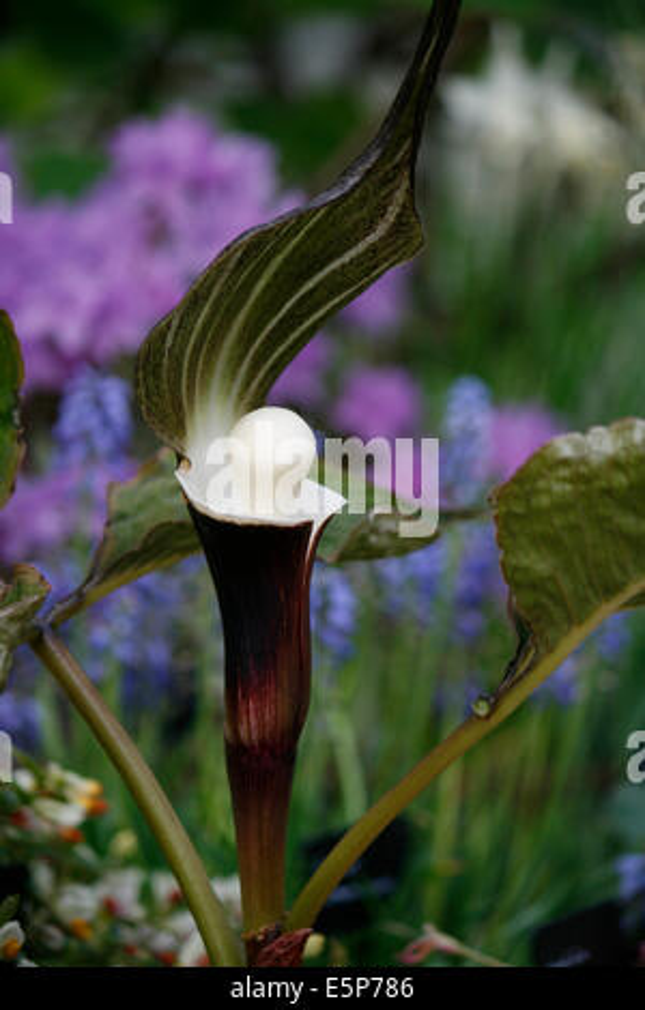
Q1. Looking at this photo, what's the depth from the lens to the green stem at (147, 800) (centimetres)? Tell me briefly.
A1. 50.4 centimeters.

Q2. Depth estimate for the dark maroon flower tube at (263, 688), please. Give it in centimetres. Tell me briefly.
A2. Roughly 49.3 centimeters from the viewpoint.

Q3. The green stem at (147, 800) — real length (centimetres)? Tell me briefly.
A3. Roughly 10.1 centimeters.

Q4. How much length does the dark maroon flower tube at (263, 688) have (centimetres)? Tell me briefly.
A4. Around 10.4 centimeters, longest side.

